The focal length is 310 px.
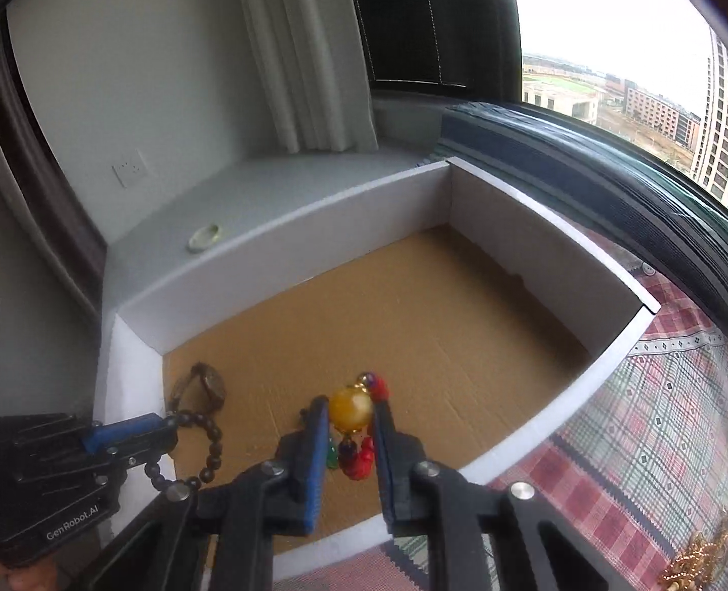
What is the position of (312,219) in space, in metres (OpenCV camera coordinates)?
(-0.055, -0.083, 0.331)

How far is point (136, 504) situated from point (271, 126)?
0.971m

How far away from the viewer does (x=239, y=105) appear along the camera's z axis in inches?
28.81

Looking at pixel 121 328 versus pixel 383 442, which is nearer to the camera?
pixel 383 442

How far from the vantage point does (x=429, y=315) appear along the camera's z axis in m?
0.321

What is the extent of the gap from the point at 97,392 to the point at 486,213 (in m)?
0.453

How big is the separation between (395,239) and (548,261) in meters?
0.199

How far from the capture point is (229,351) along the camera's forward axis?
326 mm

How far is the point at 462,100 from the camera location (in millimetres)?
544

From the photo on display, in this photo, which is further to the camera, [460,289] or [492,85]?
[492,85]

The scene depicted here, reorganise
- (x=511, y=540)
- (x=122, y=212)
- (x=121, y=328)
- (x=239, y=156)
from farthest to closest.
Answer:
(x=239, y=156)
(x=122, y=212)
(x=121, y=328)
(x=511, y=540)

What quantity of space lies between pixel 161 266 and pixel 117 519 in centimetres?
49.0

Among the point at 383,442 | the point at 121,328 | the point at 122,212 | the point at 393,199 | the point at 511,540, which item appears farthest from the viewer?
the point at 122,212

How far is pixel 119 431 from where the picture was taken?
13.2 centimetres

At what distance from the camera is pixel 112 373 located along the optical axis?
0.216m

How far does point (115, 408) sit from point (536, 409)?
1.236 feet

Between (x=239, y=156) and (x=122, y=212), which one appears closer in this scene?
(x=122, y=212)

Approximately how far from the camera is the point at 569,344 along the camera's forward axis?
0.269 metres

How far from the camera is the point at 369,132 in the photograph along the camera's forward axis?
0.638m

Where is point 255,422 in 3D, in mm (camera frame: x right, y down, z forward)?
(-102, 119, 263)

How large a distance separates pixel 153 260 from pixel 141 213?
0.325 m

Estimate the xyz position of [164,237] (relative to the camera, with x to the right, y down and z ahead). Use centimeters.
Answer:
(-44.4, -14.0, 58.7)

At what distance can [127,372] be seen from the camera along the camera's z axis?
24.4cm
